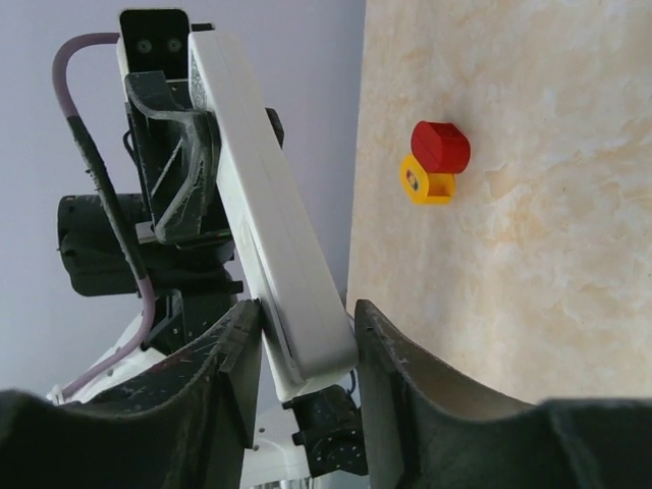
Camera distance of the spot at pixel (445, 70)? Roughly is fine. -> The spot at pixel (445, 70) sits about 18 in away.
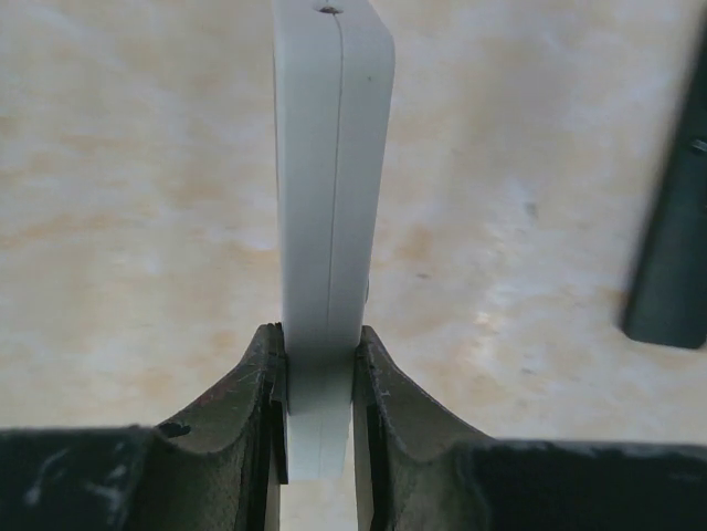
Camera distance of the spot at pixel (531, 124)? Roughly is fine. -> The spot at pixel (531, 124) sits about 9 in away.
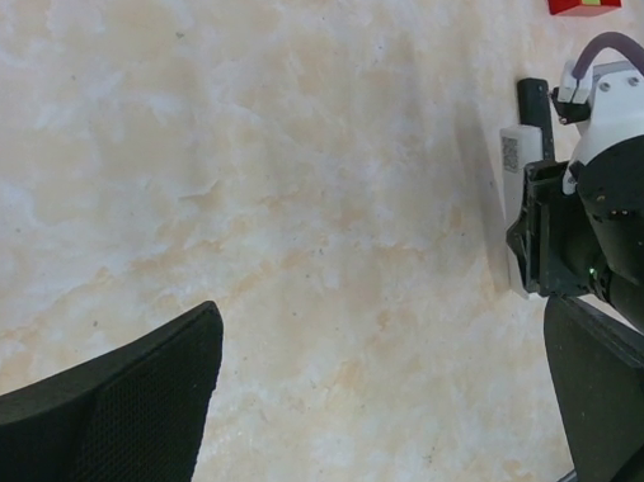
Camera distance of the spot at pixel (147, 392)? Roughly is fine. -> The spot at pixel (147, 392) sits about 4 in away.
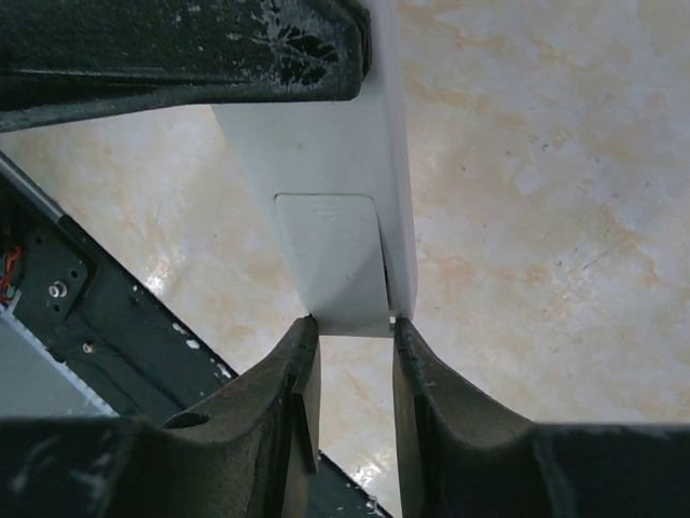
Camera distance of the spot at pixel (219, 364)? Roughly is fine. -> The spot at pixel (219, 364) sits about 14 in away.
